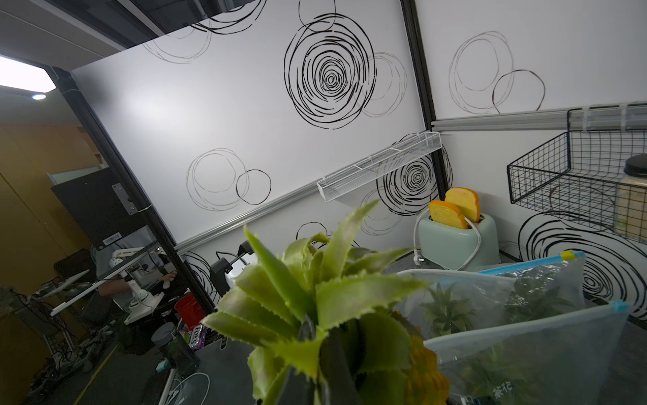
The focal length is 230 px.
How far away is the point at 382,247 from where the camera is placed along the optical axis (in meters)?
0.961

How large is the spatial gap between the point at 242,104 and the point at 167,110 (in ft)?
0.720

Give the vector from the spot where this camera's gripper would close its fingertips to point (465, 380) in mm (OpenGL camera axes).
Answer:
(194, -169, -201)

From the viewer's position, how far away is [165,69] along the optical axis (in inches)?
26.00

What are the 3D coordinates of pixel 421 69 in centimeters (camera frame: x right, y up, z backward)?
(36.4, 42.7, -78.2)

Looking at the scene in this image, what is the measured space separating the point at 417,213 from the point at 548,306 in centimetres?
62.0

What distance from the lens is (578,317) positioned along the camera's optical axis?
26.7 cm

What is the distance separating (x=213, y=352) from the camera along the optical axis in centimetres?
83.8

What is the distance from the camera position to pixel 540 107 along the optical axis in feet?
1.685

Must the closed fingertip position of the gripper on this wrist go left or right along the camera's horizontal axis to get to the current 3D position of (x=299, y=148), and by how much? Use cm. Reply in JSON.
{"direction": "left", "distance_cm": 6.4}

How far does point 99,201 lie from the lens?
771 mm

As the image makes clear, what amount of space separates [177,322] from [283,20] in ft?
4.373

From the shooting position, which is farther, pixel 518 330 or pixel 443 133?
pixel 443 133

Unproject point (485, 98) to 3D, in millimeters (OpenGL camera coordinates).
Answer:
(468, 268, -627)

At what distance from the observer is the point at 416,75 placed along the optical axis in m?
0.808

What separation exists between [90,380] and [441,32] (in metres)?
3.597

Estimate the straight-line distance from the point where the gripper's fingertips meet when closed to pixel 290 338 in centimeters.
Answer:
1.5

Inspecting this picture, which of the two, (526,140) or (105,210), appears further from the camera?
(105,210)

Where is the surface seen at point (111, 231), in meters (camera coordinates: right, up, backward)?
(-0.723, -0.098, -0.793)

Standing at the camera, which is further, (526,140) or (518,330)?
(526,140)

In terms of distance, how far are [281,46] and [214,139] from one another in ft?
1.146

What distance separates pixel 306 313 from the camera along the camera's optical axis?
3.61 inches

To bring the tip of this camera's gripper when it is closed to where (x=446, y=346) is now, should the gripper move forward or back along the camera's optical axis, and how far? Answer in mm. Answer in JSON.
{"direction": "forward", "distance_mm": 189}

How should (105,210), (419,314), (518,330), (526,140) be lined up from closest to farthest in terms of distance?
(518,330) < (419,314) < (526,140) < (105,210)

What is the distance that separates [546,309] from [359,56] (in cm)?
76.4

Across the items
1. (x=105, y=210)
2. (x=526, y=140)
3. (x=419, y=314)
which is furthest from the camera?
(x=105, y=210)

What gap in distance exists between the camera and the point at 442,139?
0.849 meters
